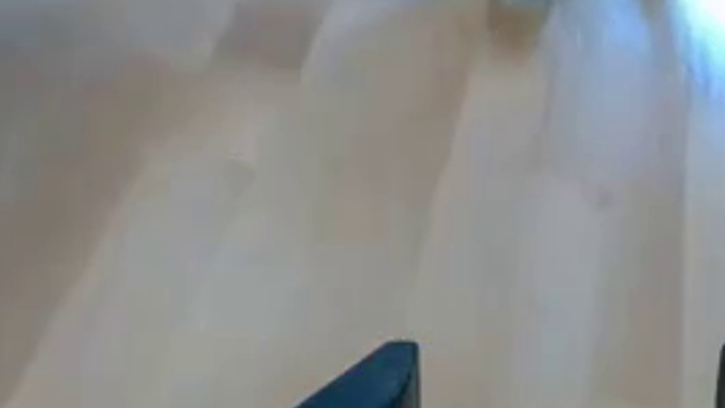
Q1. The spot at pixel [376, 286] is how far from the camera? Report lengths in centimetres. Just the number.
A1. 43.1

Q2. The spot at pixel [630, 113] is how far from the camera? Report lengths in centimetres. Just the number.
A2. 55.1

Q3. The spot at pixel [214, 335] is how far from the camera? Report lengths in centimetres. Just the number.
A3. 39.8

